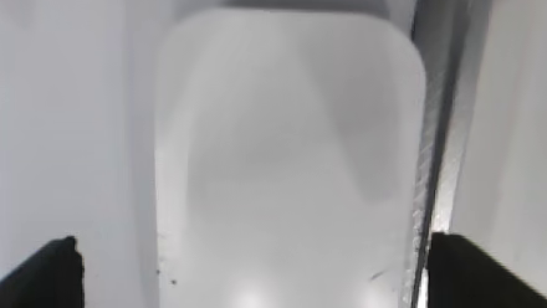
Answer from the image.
Operator: how far do I still have to push forward to be even with the eraser at pixel (285, 232)
Use a full sentence.
Robot: To be level with the eraser at pixel (285, 232), the gripper must still advance 0.038 m.
Operator: For this frame, decide whether the end effector is aligned with the eraser at pixel (285, 232) to within 0.043 m. Return a boolean.
Robot: true
